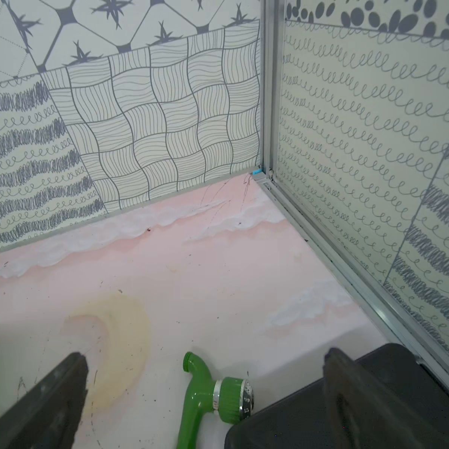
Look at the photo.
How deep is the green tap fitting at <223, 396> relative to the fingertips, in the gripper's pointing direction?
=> 8.7cm
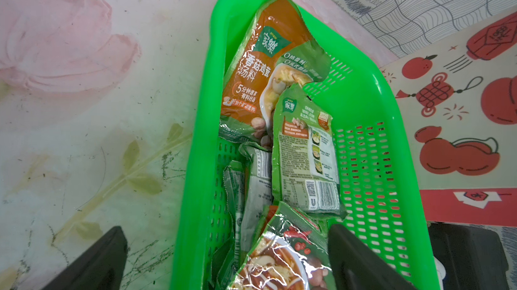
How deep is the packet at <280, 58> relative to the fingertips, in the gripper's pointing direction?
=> 18.2cm
